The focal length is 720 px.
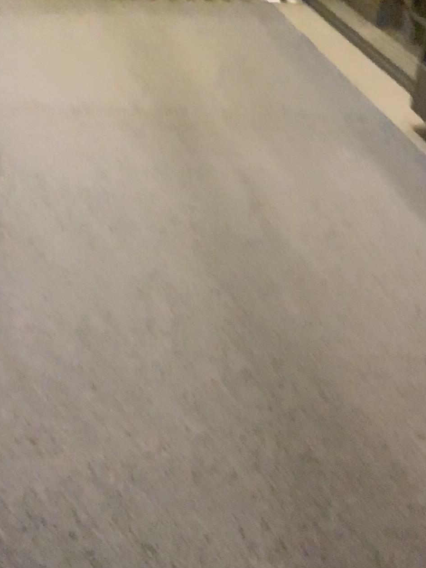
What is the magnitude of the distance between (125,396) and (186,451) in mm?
239

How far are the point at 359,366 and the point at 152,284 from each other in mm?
702

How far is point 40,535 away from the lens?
154cm

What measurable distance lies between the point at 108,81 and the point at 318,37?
176 centimetres

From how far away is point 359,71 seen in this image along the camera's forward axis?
4288 millimetres

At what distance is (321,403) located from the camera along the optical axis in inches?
75.5

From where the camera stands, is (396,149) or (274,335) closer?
(274,335)

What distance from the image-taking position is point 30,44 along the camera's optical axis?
167 inches

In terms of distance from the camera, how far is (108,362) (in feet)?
6.53

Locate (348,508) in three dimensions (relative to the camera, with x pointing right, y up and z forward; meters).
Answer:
(0.31, -0.51, 1.65)

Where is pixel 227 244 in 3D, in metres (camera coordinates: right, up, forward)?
(0.05, 0.14, 2.55)

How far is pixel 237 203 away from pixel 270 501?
140 centimetres

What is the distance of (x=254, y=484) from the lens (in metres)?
1.69

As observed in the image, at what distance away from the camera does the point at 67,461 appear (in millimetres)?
1701

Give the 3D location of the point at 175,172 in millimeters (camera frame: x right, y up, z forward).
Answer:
(-153, 461, 2981)

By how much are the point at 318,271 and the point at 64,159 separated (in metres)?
1.23

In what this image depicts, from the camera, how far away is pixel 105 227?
258cm

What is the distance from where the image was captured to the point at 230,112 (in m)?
3.60

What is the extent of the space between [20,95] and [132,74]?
26.3 inches
